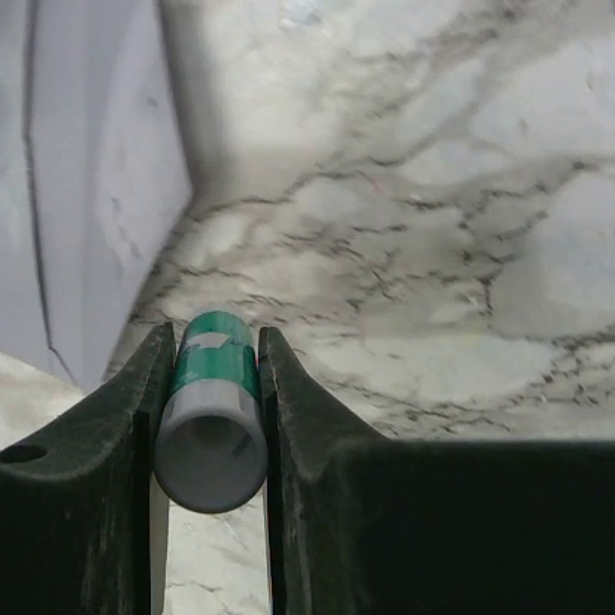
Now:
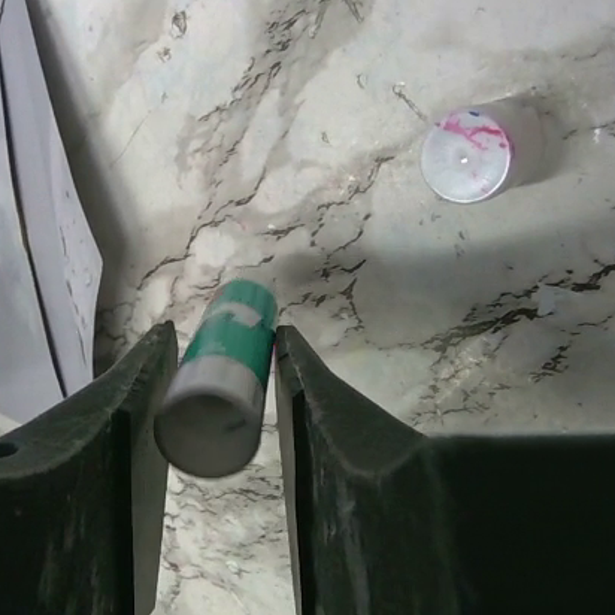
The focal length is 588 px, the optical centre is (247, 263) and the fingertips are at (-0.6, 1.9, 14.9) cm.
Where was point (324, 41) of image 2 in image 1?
[565, 27]
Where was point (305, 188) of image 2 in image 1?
[475, 170]
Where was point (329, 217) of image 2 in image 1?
[493, 204]
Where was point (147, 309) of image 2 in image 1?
[202, 244]
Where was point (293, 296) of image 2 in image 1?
[416, 269]
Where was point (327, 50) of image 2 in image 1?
[565, 38]
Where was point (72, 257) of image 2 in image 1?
[137, 174]
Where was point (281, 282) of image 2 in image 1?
[405, 254]
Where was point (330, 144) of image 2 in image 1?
[526, 134]
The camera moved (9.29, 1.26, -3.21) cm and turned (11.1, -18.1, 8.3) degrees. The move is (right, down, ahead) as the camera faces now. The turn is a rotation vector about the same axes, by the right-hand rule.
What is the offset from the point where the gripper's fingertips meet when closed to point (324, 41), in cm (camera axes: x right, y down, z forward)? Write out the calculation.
Same point in image 1: (565, 27)
Lens distortion: small
Without the rotation = (565, 27) rotated by (-11.1, 18.1, -8.3) degrees = (785, 46)
Disparity in x = 785 − 324 = 461 px
Pixels from centre = 785 − 247 = 538 px
Depth = (focal length × move right − pixels from centre × move ahead) / disparity = (588 × 9.29 − 538 × (-3.21)) / 461 = (5462.52 − (-1726.98)) / 461 = 7189.5 / 461 = 15.6 cm
Right of the camera = (x − centre x) × depth / focal length = (324 − 247) × 15.6 / 588 = 2.0 cm
Down from the camera = (y − centre y) × depth / focal length = (41 − 263) × 15.6 / 588 = -5.9 cm
Offset = (right, down, depth) − fingertips = (2.0, -5.9, 15.6) − (-0.6, 1.9, 14.9) = (2.6, -7.8, 0.7) cm
Between the fingers? no
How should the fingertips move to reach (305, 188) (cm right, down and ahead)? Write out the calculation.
Same point in image 1: (475, 170)
Lens distortion: small
Without the rotation = (475, 170) rotated by (-11.1, 18.1, -8.3) degrees = (709, 226)
Disparity in x = 709 − 305 = 404 px
Pixels from centre = 709 − 247 = 462 px
Depth = (focal length × move right − pixels from centre × move ahead) / disparity = (588 × 9.29 − 462 × (-3.21)) / 404 = (5462.52 − (-1483.02)) / 404 = 6945.54 / 404 = 17.2 cm
Right of the camera = (x − centre x) × depth / focal length = (305 − 247) × 17.2 / 588 = 1.7 cm
Down from the camera = (y − centre y) × depth / focal length = (188 − 263) × 17.2 / 588 = -2.2 cm
Offset = (right, down, depth) − fingertips = (1.7, -2.2, 17.2) − (-0.6, 1.9, 14.9) = (2.3, -4.1, 2.3) cm
Between the fingers? no
